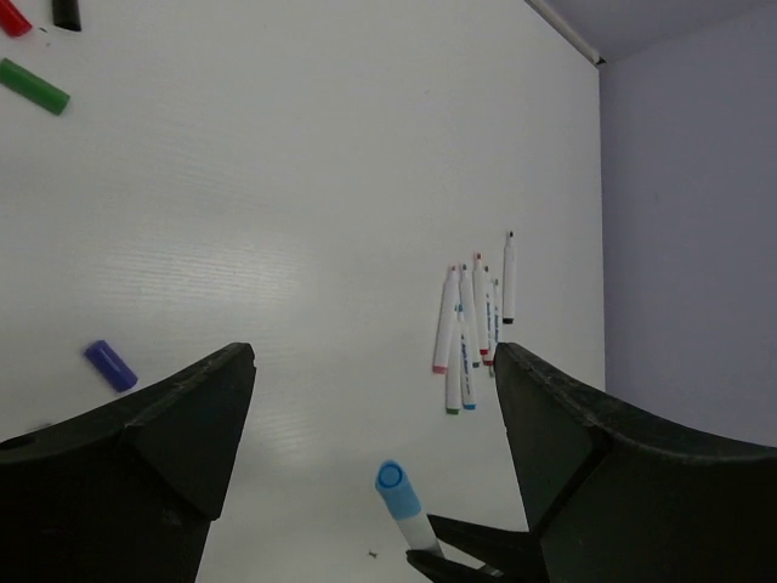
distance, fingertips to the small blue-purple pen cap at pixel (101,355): 7 inches
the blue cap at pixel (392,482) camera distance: 7 inches
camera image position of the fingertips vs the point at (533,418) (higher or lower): higher
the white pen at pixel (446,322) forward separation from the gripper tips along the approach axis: 8 inches
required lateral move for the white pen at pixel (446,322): right
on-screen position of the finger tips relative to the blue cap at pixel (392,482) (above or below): above
